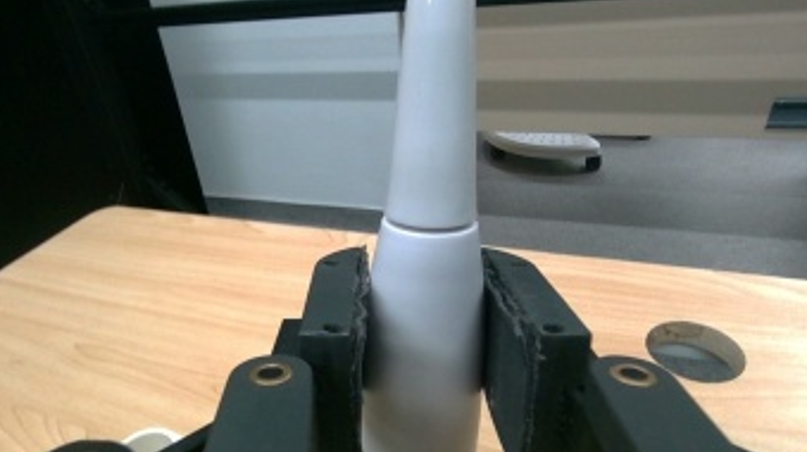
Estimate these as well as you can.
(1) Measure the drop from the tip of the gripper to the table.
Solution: Approximately 159 mm
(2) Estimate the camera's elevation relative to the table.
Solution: Approximately 227 mm
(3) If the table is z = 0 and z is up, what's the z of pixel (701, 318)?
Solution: Approximately 0 mm
